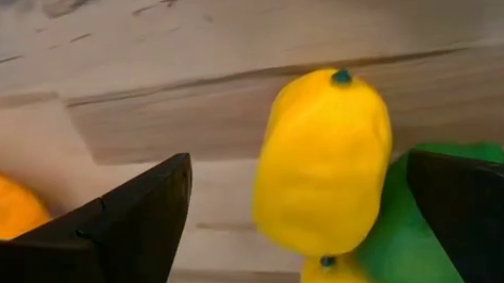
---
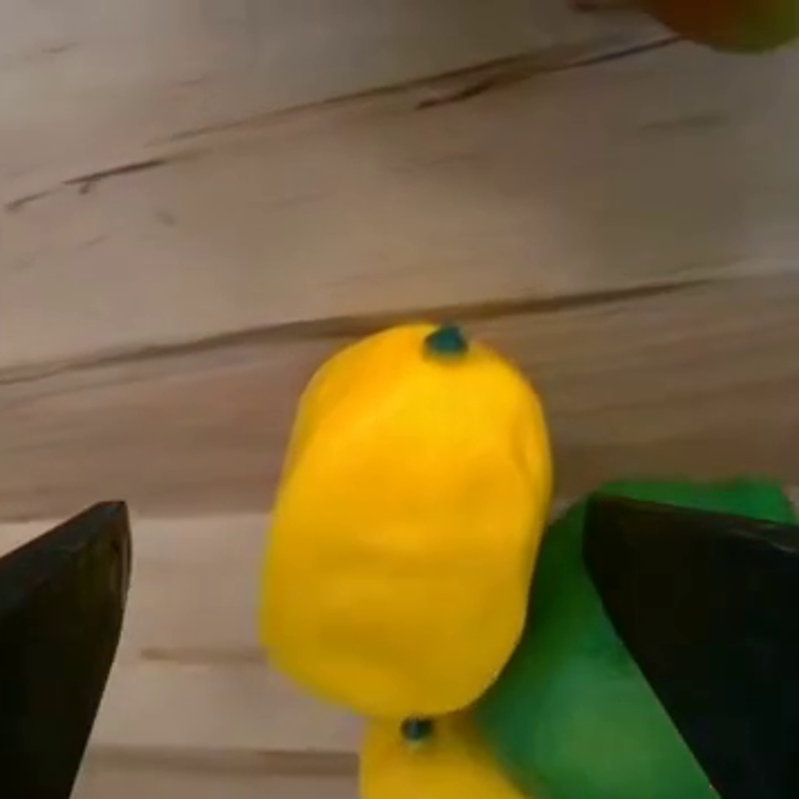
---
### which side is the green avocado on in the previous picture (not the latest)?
Right.

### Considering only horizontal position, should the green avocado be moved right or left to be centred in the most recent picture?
Left.

